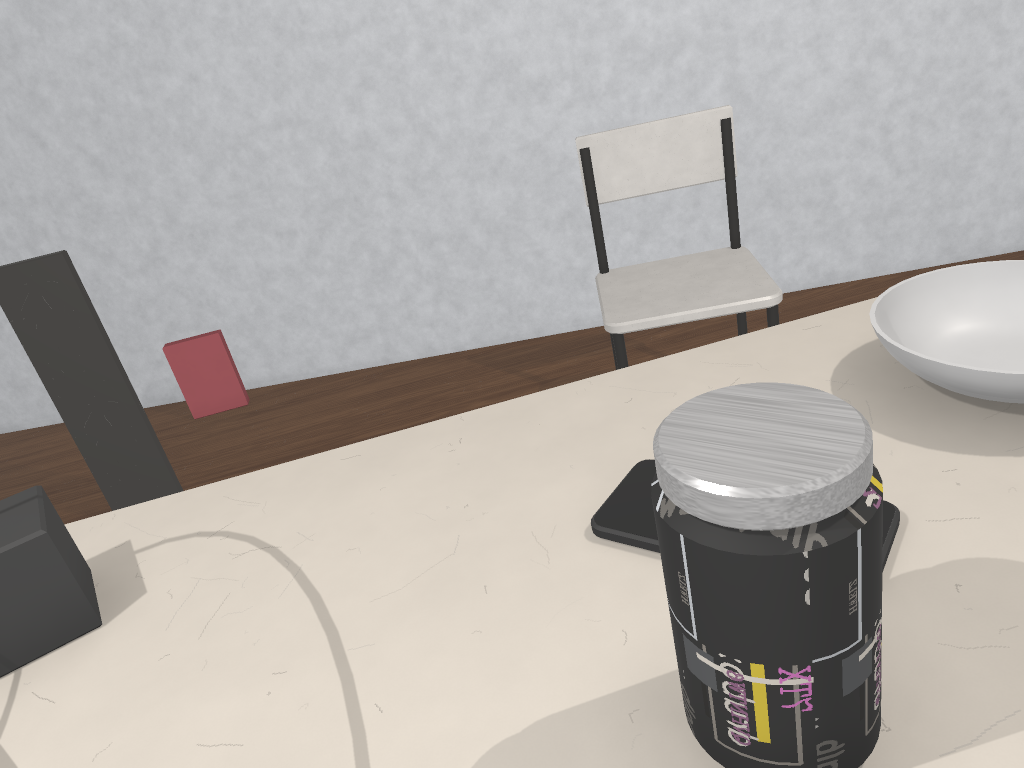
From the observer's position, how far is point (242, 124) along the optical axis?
2.740 m

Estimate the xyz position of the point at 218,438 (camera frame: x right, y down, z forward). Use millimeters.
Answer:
(-1105, 205, 2866)

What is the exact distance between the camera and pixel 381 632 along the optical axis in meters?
0.380

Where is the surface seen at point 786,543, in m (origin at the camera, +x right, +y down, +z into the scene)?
(0.078, 0.045, 0.216)

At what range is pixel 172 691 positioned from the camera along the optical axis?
374 mm

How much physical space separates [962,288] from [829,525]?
0.386 meters

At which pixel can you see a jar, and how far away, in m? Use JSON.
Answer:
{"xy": [773, 573], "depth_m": 0.219}

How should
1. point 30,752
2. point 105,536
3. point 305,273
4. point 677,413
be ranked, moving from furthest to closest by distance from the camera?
1. point 305,273
2. point 105,536
3. point 30,752
4. point 677,413

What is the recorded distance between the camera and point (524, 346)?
3029 millimetres

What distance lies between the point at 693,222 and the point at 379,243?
1192 millimetres

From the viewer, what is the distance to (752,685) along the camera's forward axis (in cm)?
24.3

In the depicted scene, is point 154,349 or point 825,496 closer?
point 825,496

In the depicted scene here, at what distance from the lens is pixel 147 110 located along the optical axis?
273.0cm

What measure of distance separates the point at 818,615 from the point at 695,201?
9.031 ft

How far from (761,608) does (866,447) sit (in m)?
0.056

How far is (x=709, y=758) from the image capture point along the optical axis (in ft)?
0.931

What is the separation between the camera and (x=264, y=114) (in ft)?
8.931

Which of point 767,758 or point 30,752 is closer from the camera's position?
point 767,758
